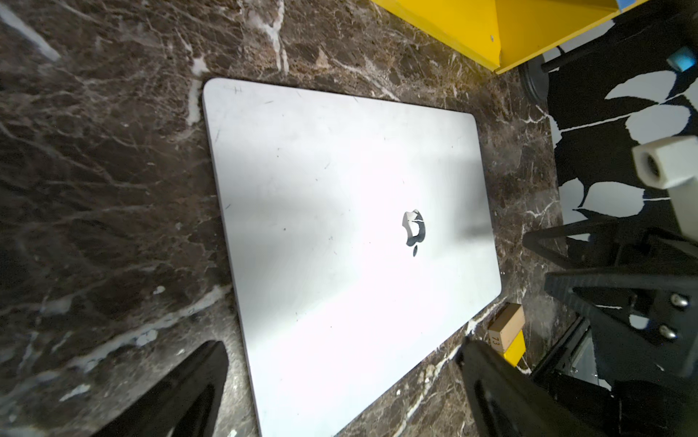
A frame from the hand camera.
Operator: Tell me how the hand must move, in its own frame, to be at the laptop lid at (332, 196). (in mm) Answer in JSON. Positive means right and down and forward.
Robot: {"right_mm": -8, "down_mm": -17, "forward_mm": 101}
